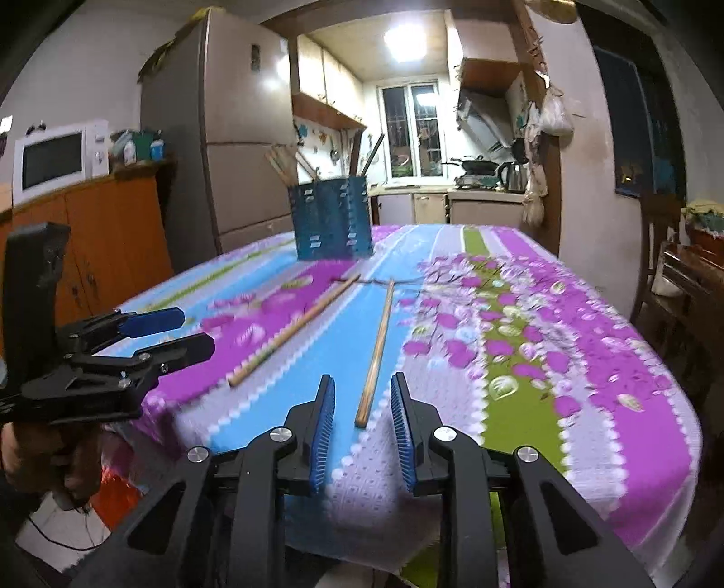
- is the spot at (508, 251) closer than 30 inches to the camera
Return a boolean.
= True
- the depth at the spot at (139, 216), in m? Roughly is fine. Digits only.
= 0.75
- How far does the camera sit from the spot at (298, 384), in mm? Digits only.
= 175
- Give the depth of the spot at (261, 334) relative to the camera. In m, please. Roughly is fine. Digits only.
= 0.25
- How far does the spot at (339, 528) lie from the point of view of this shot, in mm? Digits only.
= 86
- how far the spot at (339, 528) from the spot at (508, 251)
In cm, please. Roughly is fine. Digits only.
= 48
